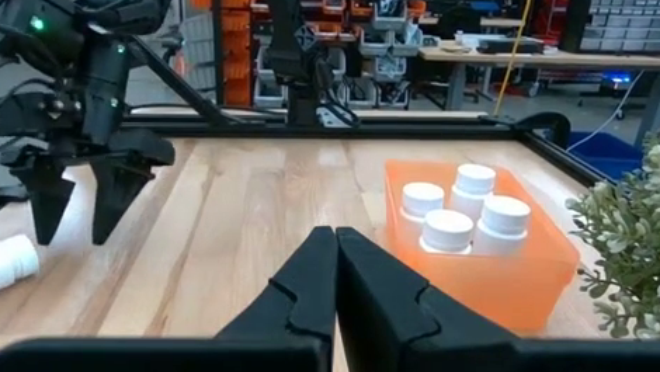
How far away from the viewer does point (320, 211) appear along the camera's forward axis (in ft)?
1.650

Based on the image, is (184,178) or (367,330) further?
(184,178)

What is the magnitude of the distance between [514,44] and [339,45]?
2.637 ft

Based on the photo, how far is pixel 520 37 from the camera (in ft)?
7.025

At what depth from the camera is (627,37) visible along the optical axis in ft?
7.435

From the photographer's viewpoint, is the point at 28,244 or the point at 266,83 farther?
the point at 266,83

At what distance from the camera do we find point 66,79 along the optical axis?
1.197 ft

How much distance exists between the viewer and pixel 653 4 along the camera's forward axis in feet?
7.228

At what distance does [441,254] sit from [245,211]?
0.777 feet

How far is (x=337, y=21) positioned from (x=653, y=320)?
209.2 cm

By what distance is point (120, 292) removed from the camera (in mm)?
348

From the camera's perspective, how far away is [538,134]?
75.0cm

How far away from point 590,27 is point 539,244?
7.649 ft

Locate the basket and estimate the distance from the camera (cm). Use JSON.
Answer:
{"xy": [482, 263], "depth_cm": 33.0}

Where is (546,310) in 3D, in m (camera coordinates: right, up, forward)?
(0.157, -0.090, 0.347)

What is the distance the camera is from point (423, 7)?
214.4cm

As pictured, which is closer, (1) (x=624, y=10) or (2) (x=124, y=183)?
(2) (x=124, y=183)

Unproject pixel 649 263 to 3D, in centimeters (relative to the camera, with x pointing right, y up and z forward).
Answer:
(14.2, -3.4, 21.7)
